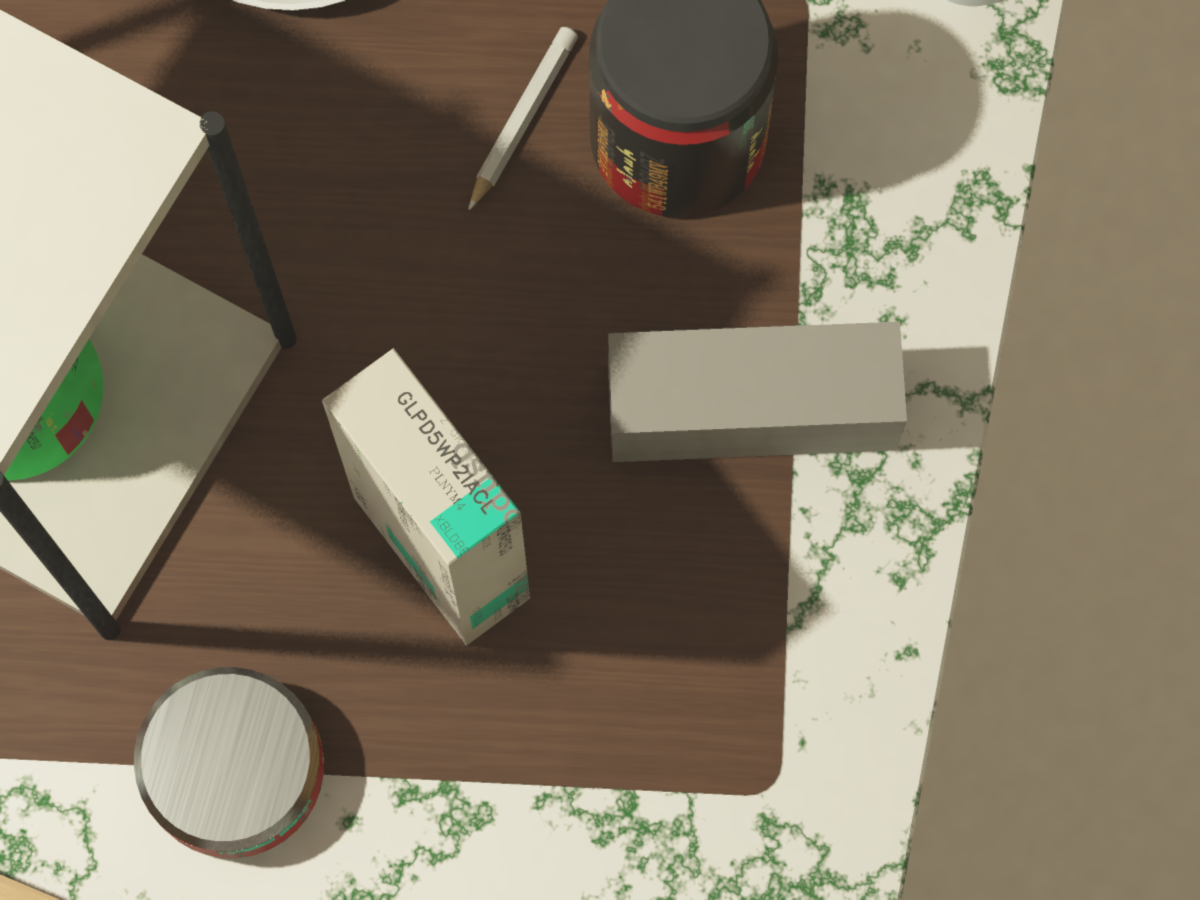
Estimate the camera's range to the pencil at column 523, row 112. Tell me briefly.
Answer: About 1.55 m.
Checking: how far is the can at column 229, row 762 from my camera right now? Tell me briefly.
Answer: About 1.45 m from the camera.
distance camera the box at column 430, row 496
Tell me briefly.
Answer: Somewhere near 1.33 m.
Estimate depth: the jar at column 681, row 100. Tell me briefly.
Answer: It's about 1.42 m away.
